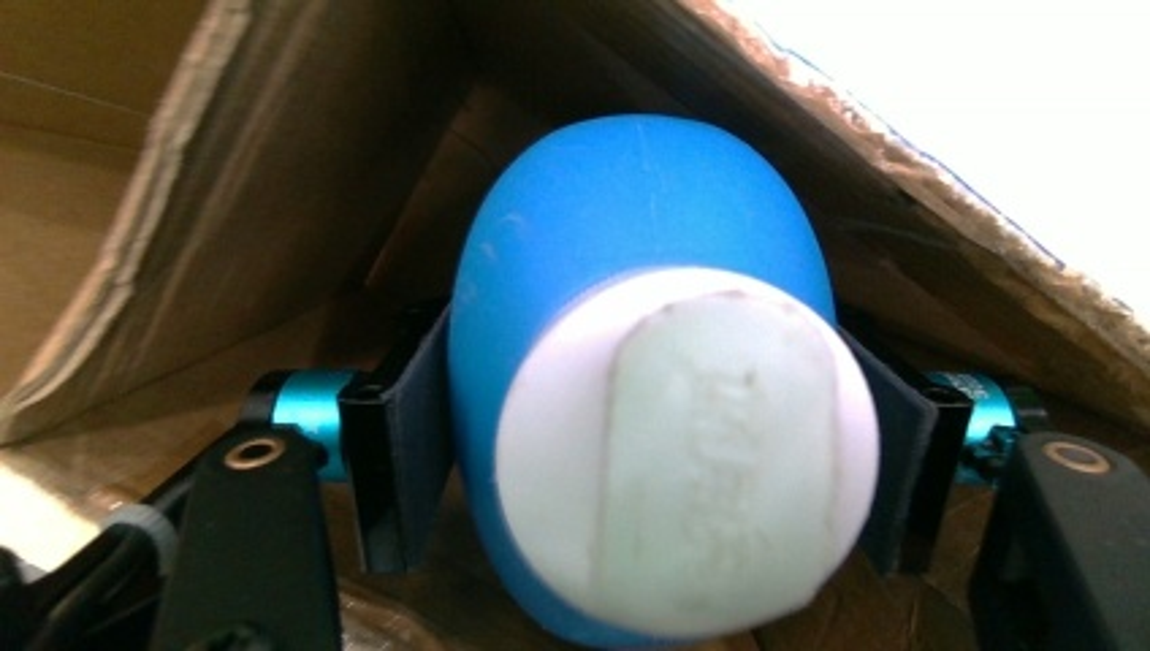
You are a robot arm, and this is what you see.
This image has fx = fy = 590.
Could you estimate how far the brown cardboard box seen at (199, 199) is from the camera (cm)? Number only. 8.0
